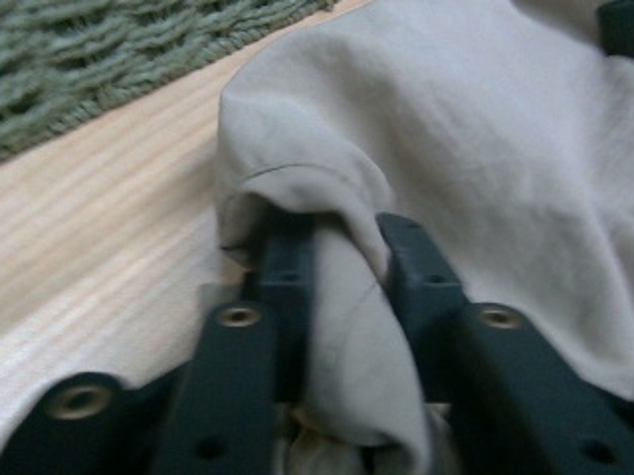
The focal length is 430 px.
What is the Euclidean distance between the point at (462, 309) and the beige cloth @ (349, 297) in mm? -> 20
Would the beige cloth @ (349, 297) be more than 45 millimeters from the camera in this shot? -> yes
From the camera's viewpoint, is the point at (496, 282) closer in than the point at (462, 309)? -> no
